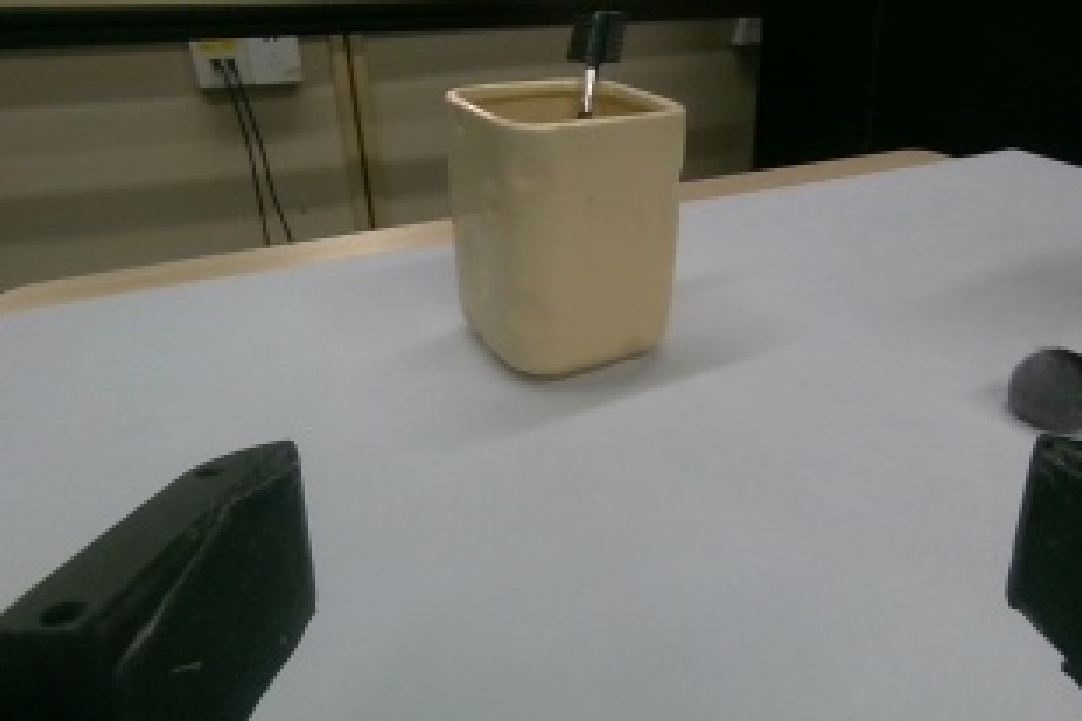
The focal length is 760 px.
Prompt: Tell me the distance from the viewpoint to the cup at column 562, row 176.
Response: ~27.9 centimetres.

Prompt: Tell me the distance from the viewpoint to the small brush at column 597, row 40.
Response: ~33.9 centimetres.

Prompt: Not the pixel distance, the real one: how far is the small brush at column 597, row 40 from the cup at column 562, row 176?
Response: ~10.2 centimetres.

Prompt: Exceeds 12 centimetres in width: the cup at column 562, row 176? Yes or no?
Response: No.

